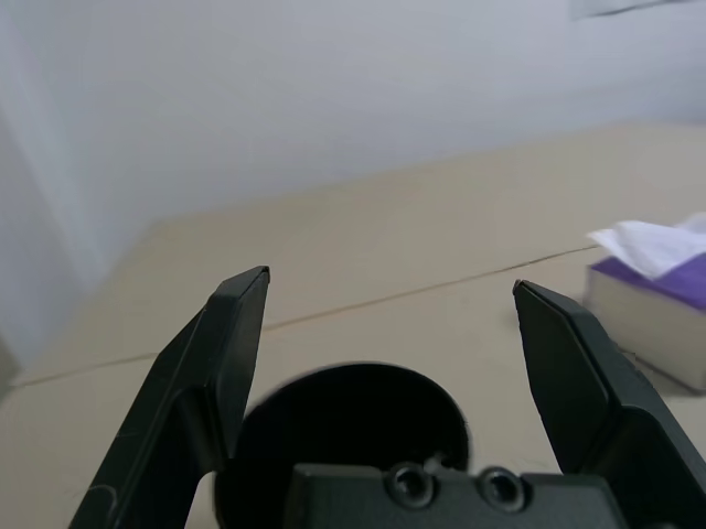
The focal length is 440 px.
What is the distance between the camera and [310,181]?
0.84m

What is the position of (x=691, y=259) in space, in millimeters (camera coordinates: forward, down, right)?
(282, -5, 222)

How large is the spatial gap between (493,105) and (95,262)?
0.83 m

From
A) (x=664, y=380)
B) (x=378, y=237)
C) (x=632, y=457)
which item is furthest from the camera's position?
(x=378, y=237)

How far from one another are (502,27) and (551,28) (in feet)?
0.32

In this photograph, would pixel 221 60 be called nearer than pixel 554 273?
No

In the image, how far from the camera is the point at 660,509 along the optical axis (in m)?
0.07

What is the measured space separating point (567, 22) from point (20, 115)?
38.78 inches

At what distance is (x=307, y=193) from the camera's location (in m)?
0.85

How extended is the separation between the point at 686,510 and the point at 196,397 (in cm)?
8.2

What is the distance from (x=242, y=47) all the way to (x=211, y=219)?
0.31 m

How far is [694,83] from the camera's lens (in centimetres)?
88.7

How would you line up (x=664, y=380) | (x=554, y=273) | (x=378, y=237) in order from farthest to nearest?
(x=378, y=237) > (x=554, y=273) > (x=664, y=380)

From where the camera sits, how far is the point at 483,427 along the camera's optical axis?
0.938 feet

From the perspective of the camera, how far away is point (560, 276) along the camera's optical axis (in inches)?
16.28

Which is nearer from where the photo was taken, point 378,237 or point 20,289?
point 378,237

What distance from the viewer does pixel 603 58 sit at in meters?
0.84

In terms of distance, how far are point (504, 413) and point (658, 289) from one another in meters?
0.13

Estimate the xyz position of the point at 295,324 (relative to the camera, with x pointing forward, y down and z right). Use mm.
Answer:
(454, 59, -60)

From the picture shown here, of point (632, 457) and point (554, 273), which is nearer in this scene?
point (632, 457)

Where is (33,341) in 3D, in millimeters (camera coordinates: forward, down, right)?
(846, 144, -626)

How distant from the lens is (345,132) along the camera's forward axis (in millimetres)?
817

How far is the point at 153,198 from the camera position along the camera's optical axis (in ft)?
2.65
